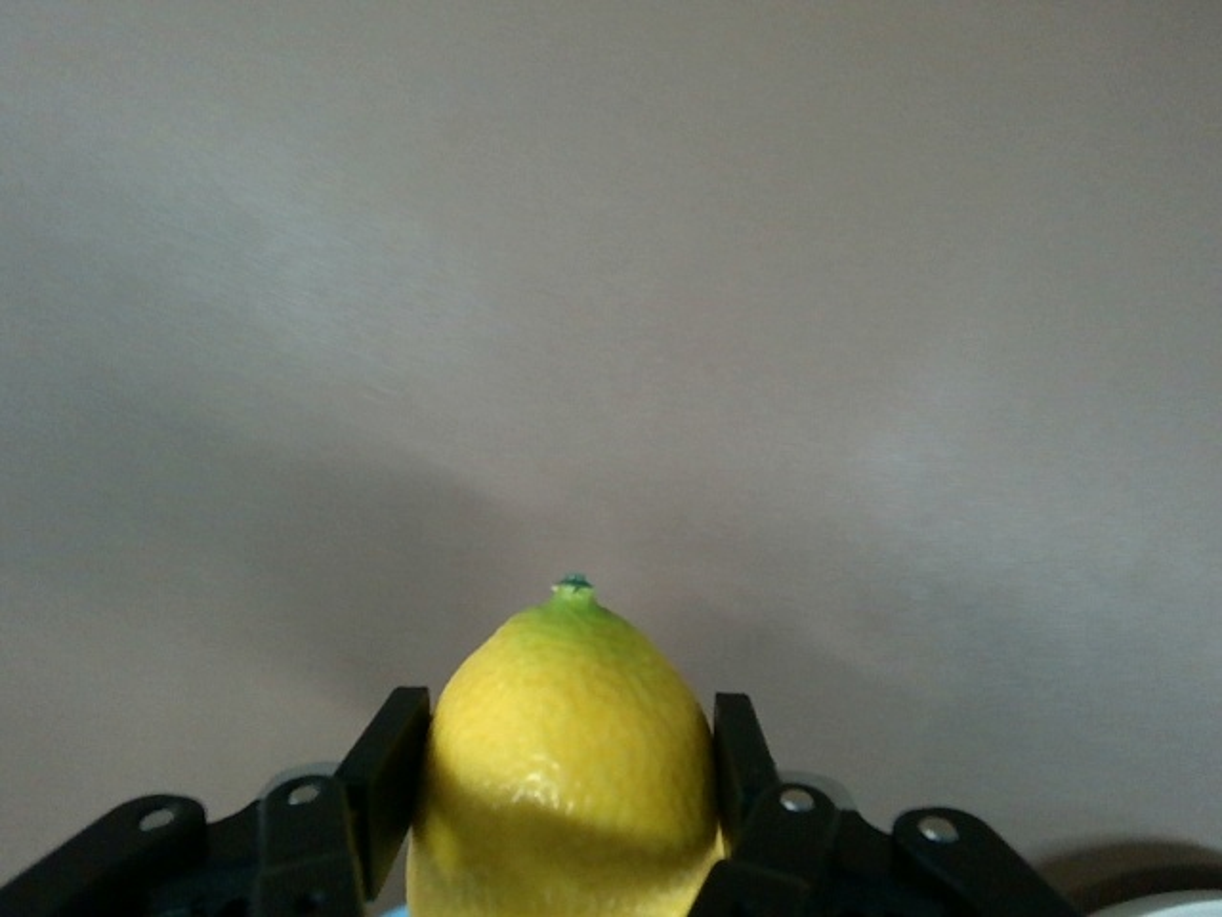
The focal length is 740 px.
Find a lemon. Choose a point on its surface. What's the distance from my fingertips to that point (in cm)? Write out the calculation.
Where the fingertips would meet: at (570, 746), depth ≈ 16.4 cm
Lemon: at (569, 807), depth ≈ 12.2 cm
Ahead = object depth − fingertip depth = 12.2 − 16.4 = -4.2 cm
Right of the fingertips ≈ 0.3 cm
Down from the fingertips ≈ -0.6 cm
Straight-line distance = √(ahead² + right² + down²) = √((-4.2)² + 0.3² + (-0.6)²) = 4.3 cm
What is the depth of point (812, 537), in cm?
26.0
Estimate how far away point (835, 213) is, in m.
0.25
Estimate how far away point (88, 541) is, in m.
0.26
